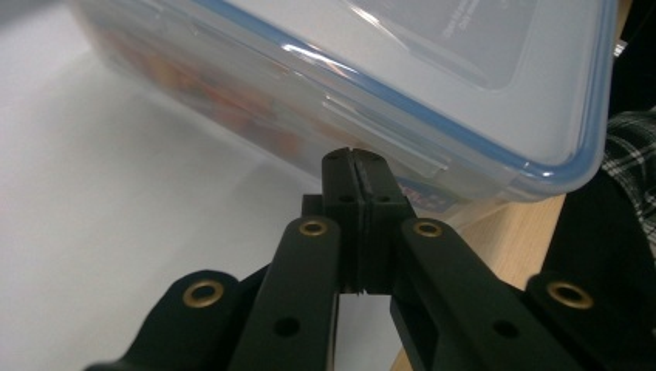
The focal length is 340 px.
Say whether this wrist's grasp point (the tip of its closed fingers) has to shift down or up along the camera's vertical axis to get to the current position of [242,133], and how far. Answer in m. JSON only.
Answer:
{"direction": "up", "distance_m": 0.026}

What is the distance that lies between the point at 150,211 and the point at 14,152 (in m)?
0.06

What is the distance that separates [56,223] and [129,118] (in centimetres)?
5.1

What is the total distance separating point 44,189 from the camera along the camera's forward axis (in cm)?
12.6

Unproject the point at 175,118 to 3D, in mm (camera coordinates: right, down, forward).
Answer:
(-68, -30, 150)

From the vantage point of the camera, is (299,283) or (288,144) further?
(288,144)

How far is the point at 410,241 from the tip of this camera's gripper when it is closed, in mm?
40

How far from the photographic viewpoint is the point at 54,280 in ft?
0.37

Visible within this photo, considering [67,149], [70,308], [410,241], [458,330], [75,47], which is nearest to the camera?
[458,330]

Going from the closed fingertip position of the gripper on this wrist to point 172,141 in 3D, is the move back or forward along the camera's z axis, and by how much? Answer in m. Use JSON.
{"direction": "forward", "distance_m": 0.032}

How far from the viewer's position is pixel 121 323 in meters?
0.11

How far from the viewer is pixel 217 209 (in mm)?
135

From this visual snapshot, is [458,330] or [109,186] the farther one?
[109,186]

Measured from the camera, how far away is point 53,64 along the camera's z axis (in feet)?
0.49

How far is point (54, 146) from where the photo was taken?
0.439 feet

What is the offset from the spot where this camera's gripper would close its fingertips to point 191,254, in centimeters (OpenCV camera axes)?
(-6.1, 2.4, 1.4)

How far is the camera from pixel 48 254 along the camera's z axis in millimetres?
116

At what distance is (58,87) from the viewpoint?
0.14 m

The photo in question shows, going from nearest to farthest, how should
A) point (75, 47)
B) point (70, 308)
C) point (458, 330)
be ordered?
point (458, 330), point (70, 308), point (75, 47)

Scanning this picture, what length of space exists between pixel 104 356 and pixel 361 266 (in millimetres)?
89

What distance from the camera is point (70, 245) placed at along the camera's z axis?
0.391 ft

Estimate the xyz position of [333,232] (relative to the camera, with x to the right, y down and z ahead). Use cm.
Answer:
(0.1, 1.1, 7.7)

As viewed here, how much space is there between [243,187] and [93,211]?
0.06 meters

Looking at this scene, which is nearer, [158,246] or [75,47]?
[158,246]

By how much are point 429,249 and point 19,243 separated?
137 mm

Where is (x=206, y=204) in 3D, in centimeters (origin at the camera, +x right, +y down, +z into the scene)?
(-4.9, 0.8, 13.5)

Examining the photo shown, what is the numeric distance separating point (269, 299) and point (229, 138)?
0.11m
